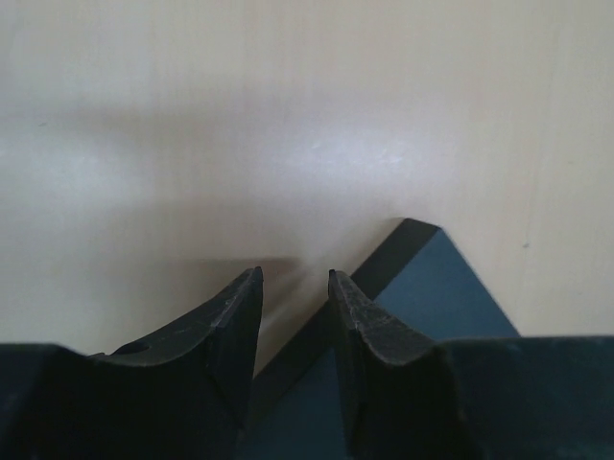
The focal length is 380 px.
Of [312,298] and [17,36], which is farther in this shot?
[312,298]

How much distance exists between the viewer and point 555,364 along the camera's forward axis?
0.032 metres

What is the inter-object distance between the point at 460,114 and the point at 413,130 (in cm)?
2.6

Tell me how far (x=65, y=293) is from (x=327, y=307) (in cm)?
9.9

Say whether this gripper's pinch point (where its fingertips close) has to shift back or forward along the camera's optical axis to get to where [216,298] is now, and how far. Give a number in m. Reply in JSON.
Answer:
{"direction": "back", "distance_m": 0.041}

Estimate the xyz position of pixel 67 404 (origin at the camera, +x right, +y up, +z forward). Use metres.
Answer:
(-0.023, -0.016, 0.035)

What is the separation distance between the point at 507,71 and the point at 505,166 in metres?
0.044

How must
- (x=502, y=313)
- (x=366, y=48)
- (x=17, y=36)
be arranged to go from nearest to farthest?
(x=17, y=36)
(x=366, y=48)
(x=502, y=313)

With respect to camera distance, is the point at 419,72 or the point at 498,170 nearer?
the point at 419,72

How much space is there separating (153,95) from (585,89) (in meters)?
0.210

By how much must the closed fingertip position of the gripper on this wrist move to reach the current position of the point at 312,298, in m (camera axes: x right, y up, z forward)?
(0.007, -0.011, 0.014)

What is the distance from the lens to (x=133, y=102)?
12.6 cm

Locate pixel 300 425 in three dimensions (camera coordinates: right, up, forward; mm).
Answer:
(-3, -74, 144)

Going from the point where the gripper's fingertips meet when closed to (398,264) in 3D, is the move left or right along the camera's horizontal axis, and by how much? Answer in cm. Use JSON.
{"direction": "right", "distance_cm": 4.1}

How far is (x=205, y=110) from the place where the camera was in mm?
134

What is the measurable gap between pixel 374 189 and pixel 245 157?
0.057 metres

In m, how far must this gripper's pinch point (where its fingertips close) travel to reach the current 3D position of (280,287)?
0.011

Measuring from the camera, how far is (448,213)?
0.179 meters

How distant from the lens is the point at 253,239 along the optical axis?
0.149 m

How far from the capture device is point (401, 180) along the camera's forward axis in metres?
0.167

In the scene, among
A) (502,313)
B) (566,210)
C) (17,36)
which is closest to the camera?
(17,36)

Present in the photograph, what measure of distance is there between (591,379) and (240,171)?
0.416ft

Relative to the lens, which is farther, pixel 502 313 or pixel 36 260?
pixel 502 313

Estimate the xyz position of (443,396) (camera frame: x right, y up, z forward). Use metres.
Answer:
(0.012, -0.014, 0.033)

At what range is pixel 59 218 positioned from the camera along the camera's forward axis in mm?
125

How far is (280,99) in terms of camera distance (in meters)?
0.142

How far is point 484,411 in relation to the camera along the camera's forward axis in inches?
1.17
